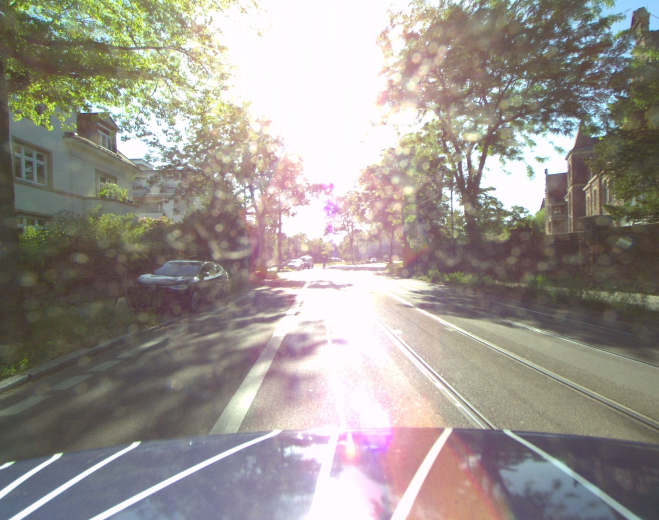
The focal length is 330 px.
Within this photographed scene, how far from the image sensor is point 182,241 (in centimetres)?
2304

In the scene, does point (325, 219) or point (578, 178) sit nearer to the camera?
point (578, 178)

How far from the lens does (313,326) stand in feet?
27.0

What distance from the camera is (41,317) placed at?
5.89 metres

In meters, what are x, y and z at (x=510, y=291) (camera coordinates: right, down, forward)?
(7.02, 1.22, 12.76)

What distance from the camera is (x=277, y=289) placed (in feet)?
61.8

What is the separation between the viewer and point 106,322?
26.3ft

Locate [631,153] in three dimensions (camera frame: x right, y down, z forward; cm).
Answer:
(1220, -431, 1318)

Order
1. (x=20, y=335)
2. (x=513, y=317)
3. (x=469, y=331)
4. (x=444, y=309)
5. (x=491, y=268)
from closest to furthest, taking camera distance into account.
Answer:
(x=20, y=335) → (x=469, y=331) → (x=513, y=317) → (x=444, y=309) → (x=491, y=268)

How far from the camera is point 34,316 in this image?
21.8ft

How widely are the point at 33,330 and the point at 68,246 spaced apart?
20.4 feet

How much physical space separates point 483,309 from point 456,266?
15985mm

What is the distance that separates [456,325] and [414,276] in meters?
16.9

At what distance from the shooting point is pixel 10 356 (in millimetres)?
5302

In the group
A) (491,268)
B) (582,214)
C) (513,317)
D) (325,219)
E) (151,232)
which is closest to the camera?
(513,317)

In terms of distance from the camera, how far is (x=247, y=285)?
58.5 ft

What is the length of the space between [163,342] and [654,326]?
413 inches

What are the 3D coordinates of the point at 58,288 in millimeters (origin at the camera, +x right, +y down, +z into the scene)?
(-8453, 901, 10590)

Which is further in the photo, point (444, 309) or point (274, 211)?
point (274, 211)

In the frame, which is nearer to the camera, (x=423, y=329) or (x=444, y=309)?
(x=423, y=329)

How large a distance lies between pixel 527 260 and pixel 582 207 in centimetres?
4997

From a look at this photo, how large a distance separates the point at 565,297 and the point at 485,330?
11.3 ft

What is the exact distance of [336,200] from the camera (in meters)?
70.6
